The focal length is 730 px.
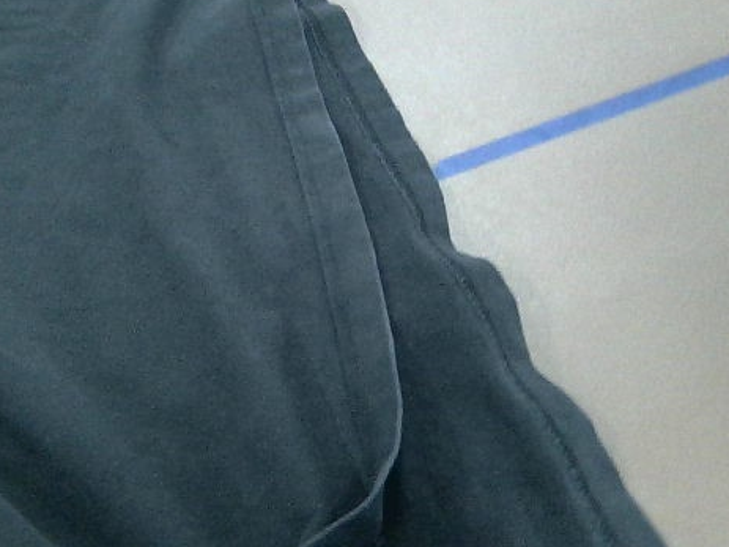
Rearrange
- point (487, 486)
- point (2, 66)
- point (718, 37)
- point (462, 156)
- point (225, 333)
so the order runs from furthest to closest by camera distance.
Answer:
point (2, 66), point (718, 37), point (462, 156), point (225, 333), point (487, 486)

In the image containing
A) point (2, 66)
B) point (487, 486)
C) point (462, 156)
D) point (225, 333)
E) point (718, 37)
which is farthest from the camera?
point (2, 66)

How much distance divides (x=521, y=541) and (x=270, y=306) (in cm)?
12.8

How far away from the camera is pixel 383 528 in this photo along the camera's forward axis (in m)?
0.244

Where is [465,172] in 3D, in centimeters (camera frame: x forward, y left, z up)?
(32.6, -4.4, 4.4)

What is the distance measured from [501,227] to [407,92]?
8.9 centimetres

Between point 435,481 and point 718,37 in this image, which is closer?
point 435,481

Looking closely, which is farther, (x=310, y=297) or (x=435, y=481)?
(x=310, y=297)

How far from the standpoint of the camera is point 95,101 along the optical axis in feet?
1.192

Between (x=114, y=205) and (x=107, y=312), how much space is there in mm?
56

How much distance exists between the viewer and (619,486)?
245 mm

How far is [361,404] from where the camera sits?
0.267 m

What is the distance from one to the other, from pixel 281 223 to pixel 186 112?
0.279 feet

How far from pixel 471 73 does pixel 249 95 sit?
0.107 m

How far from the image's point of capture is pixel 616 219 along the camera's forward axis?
0.305 metres

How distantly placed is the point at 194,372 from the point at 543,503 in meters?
0.136

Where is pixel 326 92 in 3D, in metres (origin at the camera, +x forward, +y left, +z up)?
(0.353, 0.018, 0.087)

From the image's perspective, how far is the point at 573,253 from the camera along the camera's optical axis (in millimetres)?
299

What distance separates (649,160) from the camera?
1.049ft

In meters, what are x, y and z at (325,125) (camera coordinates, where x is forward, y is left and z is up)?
(0.341, 0.019, 0.069)

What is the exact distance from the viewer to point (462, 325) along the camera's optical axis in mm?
279

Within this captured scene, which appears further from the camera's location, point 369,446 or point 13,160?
point 13,160

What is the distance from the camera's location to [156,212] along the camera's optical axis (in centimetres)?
32.2
